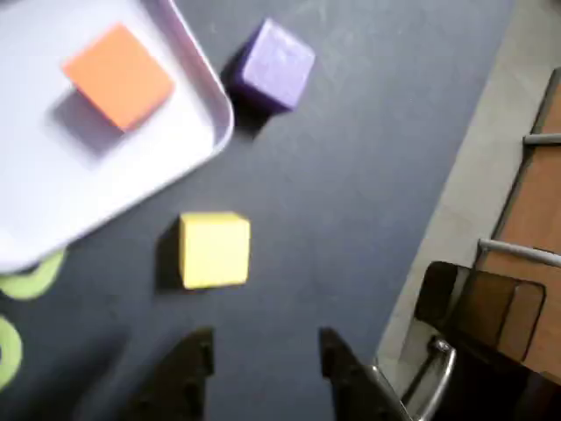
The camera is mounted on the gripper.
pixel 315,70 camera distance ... 13.5 cm
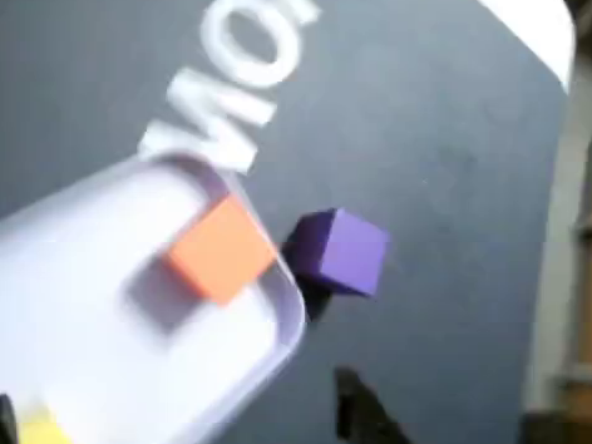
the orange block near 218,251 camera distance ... 13.1 cm
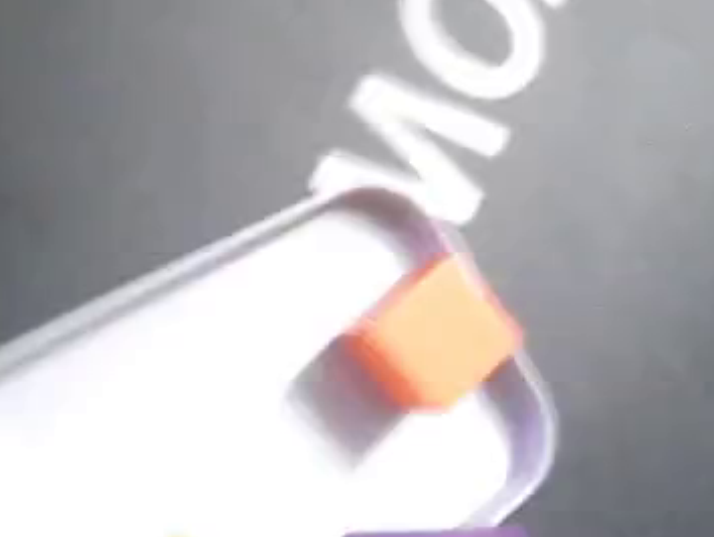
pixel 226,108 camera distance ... 15.0 cm
